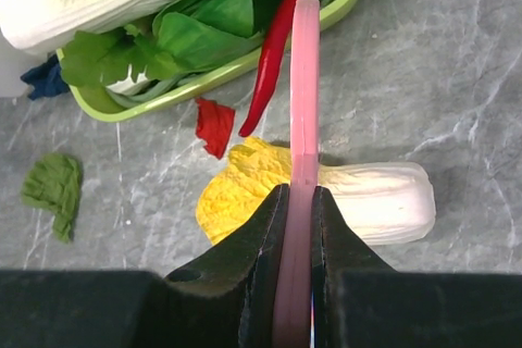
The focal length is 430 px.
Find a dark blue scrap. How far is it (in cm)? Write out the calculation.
Position in the image: (45, 78)
Edge pixels: (38, 66), (49, 95)
Apparent size = sqrt((49 - 38)^2 + (95 - 66)^2) = 31 px
Actual size: about 4.2 cm
Distance from the camera = focal length * actual size / apparent size = 430 * 4.2 / 31 = 58.3 cm
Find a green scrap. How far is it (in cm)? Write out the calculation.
Position in the image: (52, 182)
Edge pixels: (21, 189), (79, 201)
Apparent size = sqrt((79 - 21)^2 + (201 - 189)^2) = 59 px
Actual size: about 7.3 cm
Distance from the camera = focal length * actual size / apparent size = 430 * 7.3 / 59 = 53.2 cm
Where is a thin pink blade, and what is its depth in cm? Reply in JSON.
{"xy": [306, 92], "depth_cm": 15.4}
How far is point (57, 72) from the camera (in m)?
0.54
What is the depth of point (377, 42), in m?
0.44
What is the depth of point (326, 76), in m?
0.46
